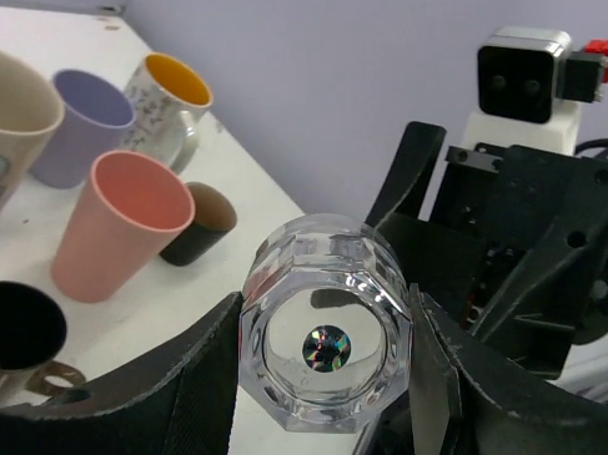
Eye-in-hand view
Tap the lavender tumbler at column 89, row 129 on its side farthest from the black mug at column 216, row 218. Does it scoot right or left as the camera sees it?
Right

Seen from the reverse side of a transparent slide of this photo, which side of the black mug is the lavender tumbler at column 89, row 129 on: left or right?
Right

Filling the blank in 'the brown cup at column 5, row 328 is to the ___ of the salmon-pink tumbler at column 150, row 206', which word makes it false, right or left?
Right

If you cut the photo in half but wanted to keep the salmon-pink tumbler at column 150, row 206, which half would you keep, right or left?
Left

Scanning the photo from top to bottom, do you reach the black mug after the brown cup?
No

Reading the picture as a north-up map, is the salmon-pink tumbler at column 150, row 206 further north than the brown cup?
Yes

